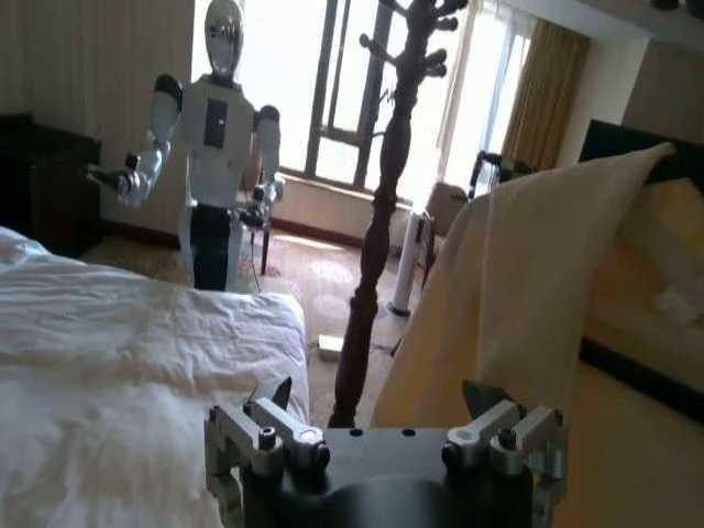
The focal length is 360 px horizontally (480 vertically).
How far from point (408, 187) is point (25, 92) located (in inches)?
142.30

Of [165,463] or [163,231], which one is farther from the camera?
[163,231]

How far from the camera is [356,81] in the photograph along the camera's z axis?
4118 millimetres

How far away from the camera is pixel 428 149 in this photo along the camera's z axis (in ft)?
14.212

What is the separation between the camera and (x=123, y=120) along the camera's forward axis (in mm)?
2867

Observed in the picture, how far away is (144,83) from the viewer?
9.319 ft

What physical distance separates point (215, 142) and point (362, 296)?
83.1 cm

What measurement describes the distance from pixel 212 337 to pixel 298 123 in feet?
10.808

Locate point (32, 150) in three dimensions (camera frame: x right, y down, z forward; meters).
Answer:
(-2.029, -0.562, 2.225)

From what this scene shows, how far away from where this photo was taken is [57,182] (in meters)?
2.385

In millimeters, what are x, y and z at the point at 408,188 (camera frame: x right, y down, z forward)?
(648, -758, 4455)

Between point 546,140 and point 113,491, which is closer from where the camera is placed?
point 113,491

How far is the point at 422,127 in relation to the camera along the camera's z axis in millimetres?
4284

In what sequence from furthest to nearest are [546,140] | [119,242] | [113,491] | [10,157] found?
[546,140]
[119,242]
[10,157]
[113,491]

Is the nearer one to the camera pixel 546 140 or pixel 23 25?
pixel 23 25

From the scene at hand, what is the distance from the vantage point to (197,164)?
1.496 meters

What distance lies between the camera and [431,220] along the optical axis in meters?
3.398

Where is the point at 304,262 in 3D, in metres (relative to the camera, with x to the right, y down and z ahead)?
(-0.544, -0.060, 3.731)

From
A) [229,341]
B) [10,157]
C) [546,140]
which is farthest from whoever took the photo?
[546,140]

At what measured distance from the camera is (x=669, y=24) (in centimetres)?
315.1

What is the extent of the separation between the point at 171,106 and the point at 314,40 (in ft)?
9.563

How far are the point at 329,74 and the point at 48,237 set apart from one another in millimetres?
2849

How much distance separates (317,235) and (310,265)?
67.8cm
